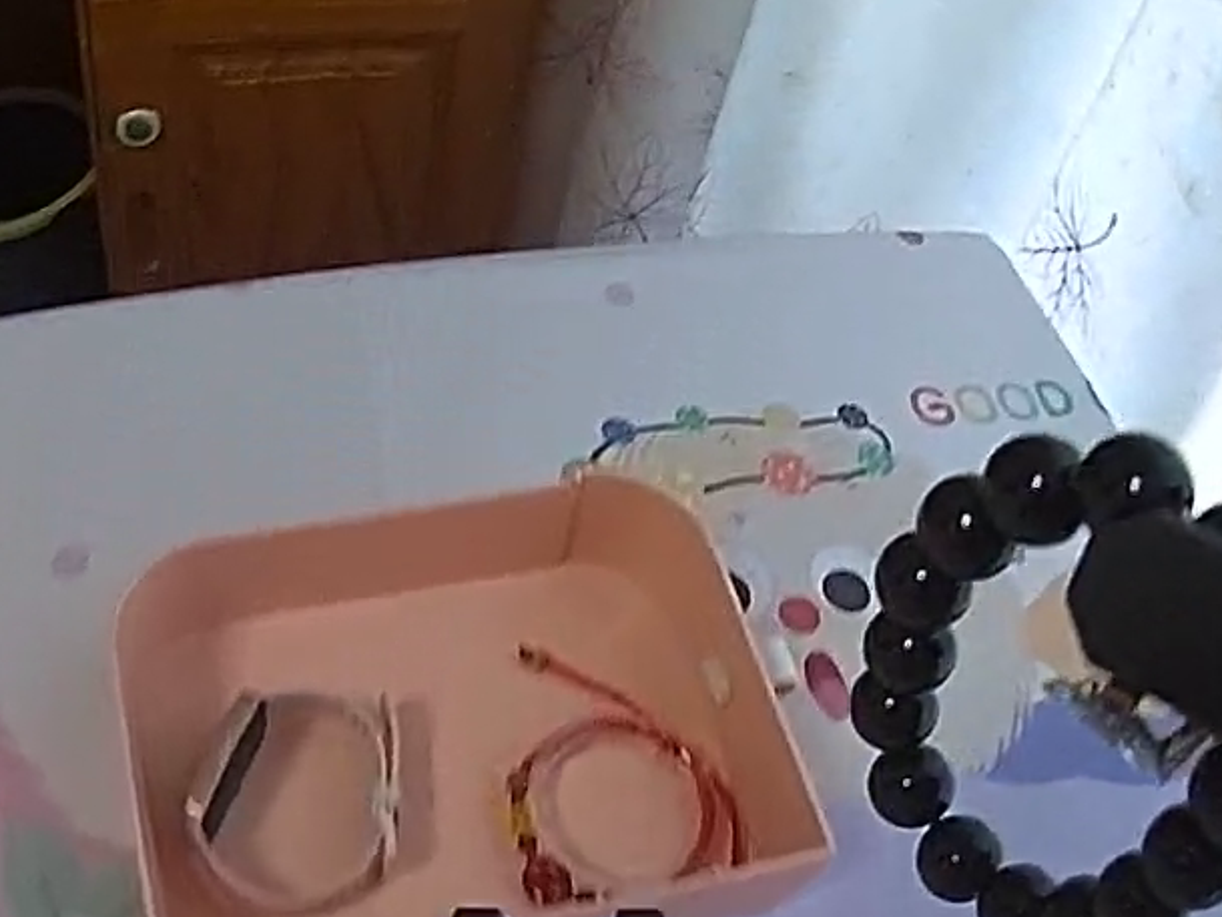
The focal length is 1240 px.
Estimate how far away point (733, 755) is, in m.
0.370
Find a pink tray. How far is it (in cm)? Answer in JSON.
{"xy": [410, 608], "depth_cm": 39.4}
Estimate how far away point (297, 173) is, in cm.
94.4
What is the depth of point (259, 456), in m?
0.418
